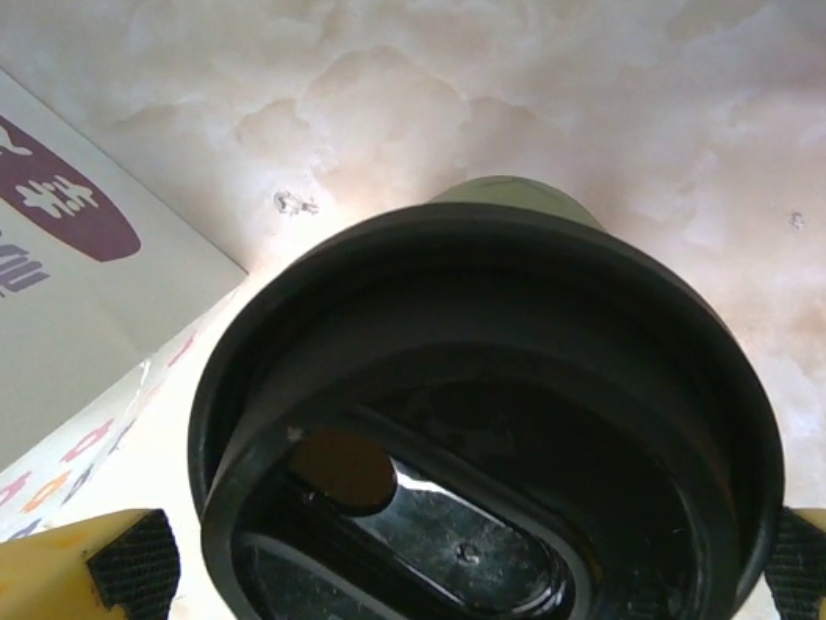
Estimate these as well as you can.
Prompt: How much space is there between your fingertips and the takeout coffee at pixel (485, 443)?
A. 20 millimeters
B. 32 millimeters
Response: A.

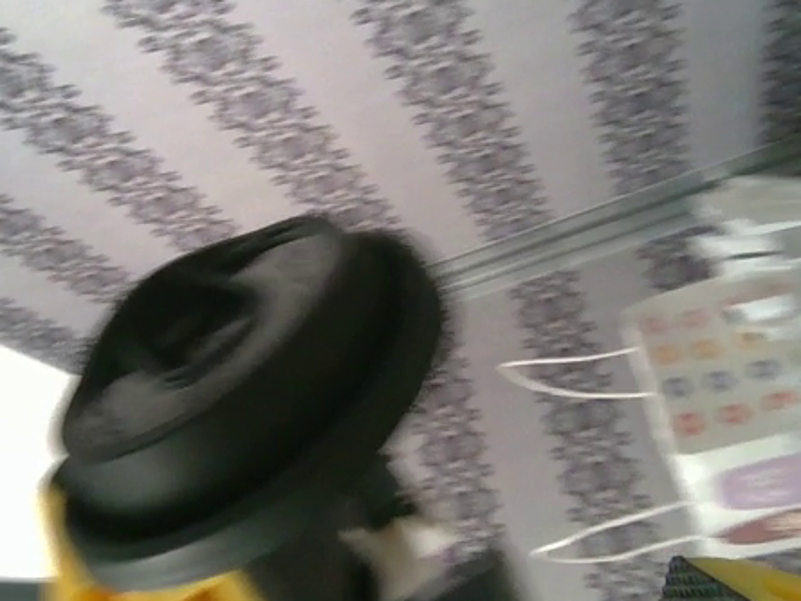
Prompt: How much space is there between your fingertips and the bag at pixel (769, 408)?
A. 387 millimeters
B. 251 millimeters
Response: A.

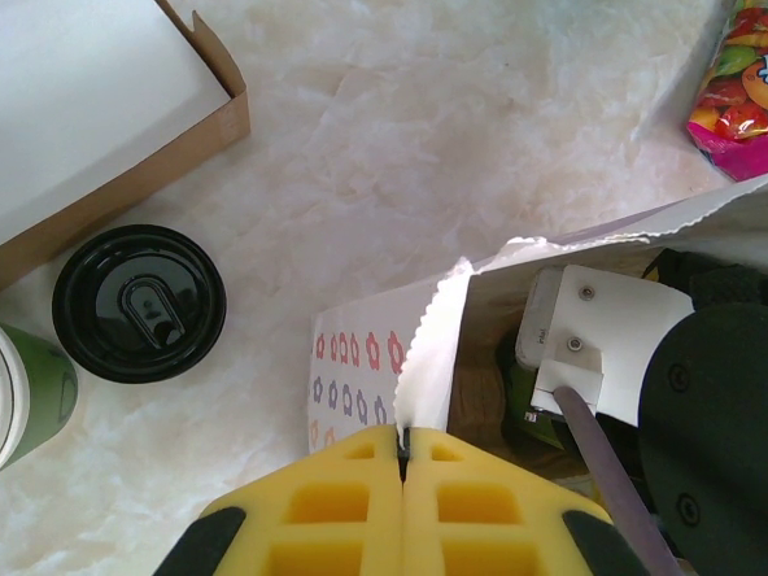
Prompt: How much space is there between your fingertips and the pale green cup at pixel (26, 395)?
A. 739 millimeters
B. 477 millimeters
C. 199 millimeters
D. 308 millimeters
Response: C.

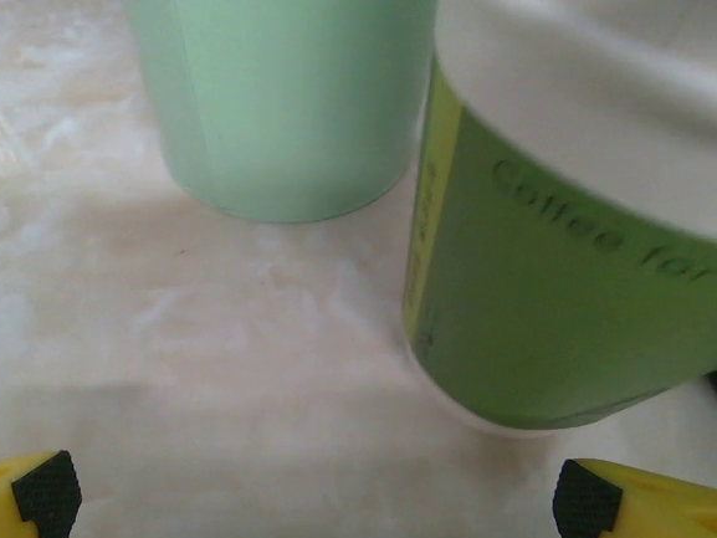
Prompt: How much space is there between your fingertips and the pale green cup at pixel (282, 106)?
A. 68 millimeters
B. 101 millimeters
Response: B.

